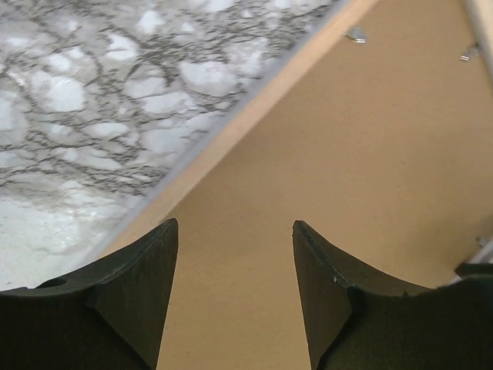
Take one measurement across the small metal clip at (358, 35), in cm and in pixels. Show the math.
True span ≈ 1.7 cm
Edges: (349, 29), (367, 41)
Apparent span = √((367 - 349)² + (41 - 29)²) = 22 px
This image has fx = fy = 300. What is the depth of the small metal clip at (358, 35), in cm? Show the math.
Distance = focal length · true span / apparent span = 300 · 1.7 / 22 = 23.2 cm
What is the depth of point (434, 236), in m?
0.318
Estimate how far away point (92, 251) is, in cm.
21.8
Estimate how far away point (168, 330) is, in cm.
25.2
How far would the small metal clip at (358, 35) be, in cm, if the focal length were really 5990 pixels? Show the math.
Distance = focal length · true span / apparent span = 5990 · 1.7 / 22 = 462.9 cm
